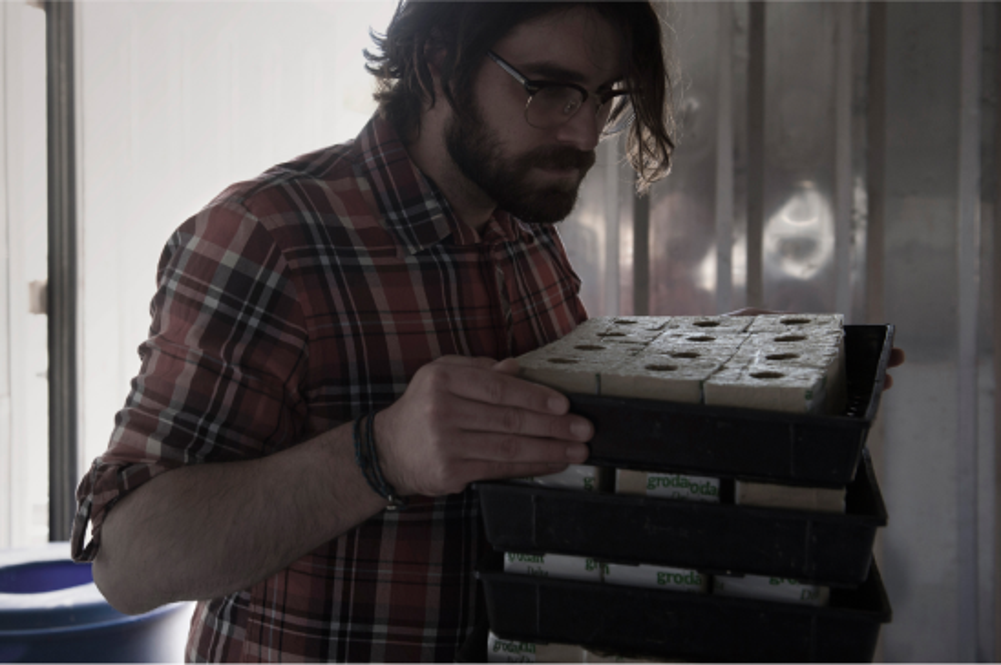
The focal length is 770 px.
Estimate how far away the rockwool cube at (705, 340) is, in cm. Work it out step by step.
Edge pixels: (655, 339), (744, 339)
Physical size ≈ 9.9 cm
Size in pixels = 744 - 655 = 89 px
Distance from the camera = focal length · physical size / size in pixels = 770 · 9.9 / 89 = 85.7 cm
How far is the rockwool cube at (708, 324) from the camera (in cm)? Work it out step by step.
Edge pixels: (666, 323), (749, 325)
Physical size ≈ 10.3 cm
Size in pixels = √((749 - 666)² + (325 - 323)²) = 83 px
Distance from the camera = focal length · physical size / size in pixels = 770 · 10.3 / 83 = 95.6 cm
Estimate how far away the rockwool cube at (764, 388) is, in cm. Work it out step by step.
Edge pixels: (703, 386), (825, 391)
Physical size ≈ 9.7 cm
Size in pixels = √((825 - 703)² + (391 - 386)²) = 122 px
Distance from the camera = focal length · physical size / size in pixels = 770 · 9.7 / 122 = 61.2 cm
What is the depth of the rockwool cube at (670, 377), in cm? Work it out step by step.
Edge pixels: (601, 374), (708, 378)
Physical size ≈ 9.0 cm
Size in pixels = √((708 - 601)² + (378 - 374)²) = 107 px
Distance from the camera = focal length · physical size / size in pixels = 770 · 9.0 / 107 = 64.8 cm
